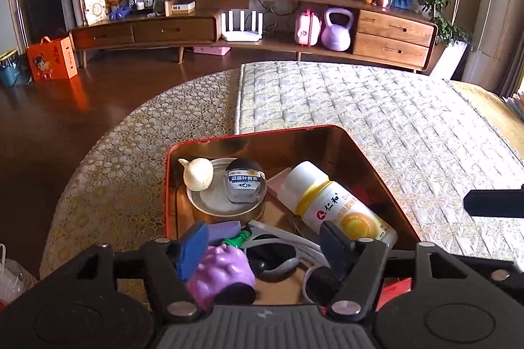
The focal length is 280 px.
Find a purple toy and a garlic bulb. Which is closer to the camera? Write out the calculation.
Purple toy: pixel (222, 275), depth: about 17.4 cm
Garlic bulb: pixel (196, 172), depth: about 24.3 cm
Comparison: 17.4 < 24.3
Closer: purple toy
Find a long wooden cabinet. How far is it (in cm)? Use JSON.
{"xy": [273, 45], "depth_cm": 161.7}
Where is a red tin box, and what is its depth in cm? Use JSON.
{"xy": [252, 138], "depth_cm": 27.8}
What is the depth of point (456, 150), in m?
0.373
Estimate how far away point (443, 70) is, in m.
1.524
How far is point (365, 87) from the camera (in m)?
0.504
